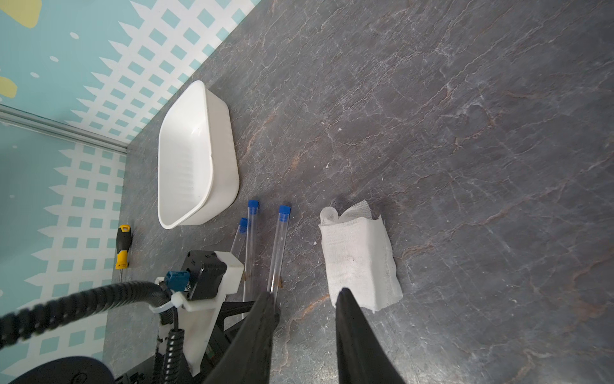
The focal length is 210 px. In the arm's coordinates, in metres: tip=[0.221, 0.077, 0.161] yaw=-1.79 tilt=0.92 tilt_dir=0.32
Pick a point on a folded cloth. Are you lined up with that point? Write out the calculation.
Folded cloth: at (358, 260)
Where the gripper would land if lowered straight down: (382, 281)
Gap right in the picture ≈ -0.016 m
Gap up in the picture ≈ 0.018 m
Picture right, in the arm's axes = (cos(yaw), sin(yaw)) = (cos(-1.79), sin(-1.79)) = (-0.217, -0.976)
Picture up, in the arm's axes = (-sin(yaw), cos(yaw)) = (0.976, -0.217)
Move = gap right · picture right + gap up · picture up = -0.016 · (-0.217, -0.976) + 0.018 · (0.976, -0.217) = (0.021, 0.012) m
New position = tip + move = (0.221, 0.077) + (0.021, 0.012) = (0.242, 0.089) m
Length of the move = √(0.021² + 0.012²) = 0.024 m
Lined up (within 0.02 m)? 0.024 ≥ 0.02, so no
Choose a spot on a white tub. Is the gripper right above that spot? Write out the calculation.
White tub: at (222, 149)
Where the gripper would land if lowered straight down: (382, 281)
Gap right in the picture ≈ -0.236 m
Gap up in the picture ≈ 0.178 m
Picture right, in the arm's axes = (cos(yaw), sin(yaw)) = (cos(-1.79), sin(-1.79)) = (-0.217, -0.976)
Picture up, in the arm's axes = (-sin(yaw), cos(yaw)) = (0.976, -0.217)
Move = gap right · picture right + gap up · picture up = -0.236 · (-0.217, -0.976) + 0.178 · (0.976, -0.217) = (0.225, 0.192) m
New position = tip + move = (0.221, 0.077) + (0.225, 0.192) = (0.446, 0.269) m
Length of the move = √(0.225² + 0.192²) = 0.296 m
Lined up (within 0.02 m)? 0.296 ≥ 0.02, so no
